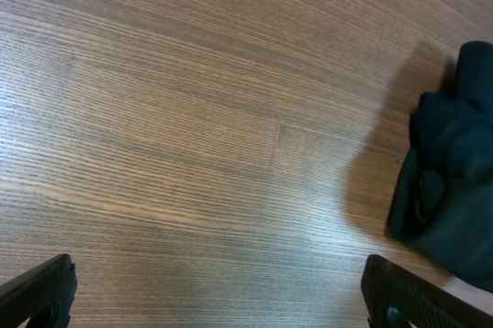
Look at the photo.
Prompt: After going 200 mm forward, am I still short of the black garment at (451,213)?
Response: no

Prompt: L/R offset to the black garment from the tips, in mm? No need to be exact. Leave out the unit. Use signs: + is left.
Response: -195

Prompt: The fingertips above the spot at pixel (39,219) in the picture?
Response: no

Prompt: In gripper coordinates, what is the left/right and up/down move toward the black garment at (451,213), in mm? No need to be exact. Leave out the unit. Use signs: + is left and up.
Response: -195, -74

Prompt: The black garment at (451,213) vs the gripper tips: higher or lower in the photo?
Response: higher

